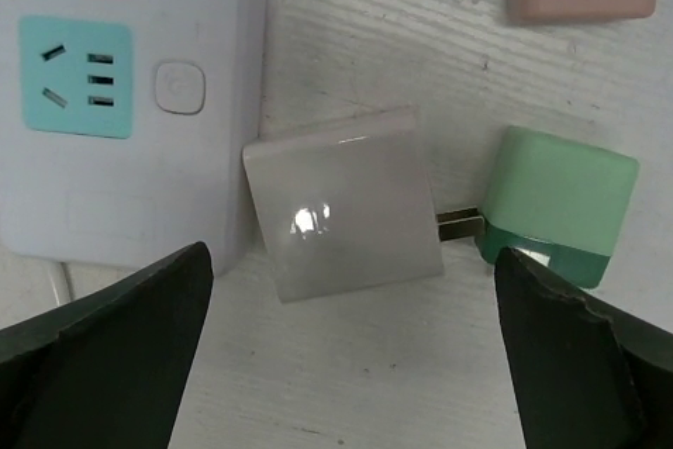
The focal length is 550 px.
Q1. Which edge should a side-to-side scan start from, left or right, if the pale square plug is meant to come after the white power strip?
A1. left

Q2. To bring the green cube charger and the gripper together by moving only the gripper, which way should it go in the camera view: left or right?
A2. right

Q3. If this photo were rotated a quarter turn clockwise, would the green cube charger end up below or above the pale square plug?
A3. below

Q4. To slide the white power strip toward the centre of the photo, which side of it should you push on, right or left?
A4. left

